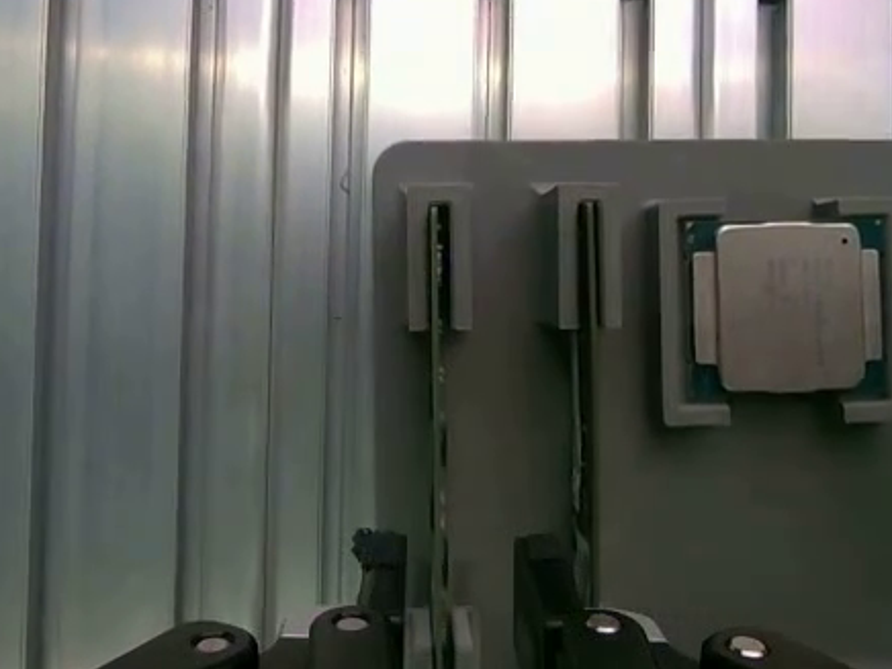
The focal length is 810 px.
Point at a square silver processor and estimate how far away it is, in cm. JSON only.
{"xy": [784, 299], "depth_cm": 20.3}
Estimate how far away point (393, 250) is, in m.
0.215
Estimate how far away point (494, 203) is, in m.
0.216
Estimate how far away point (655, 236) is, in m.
0.209
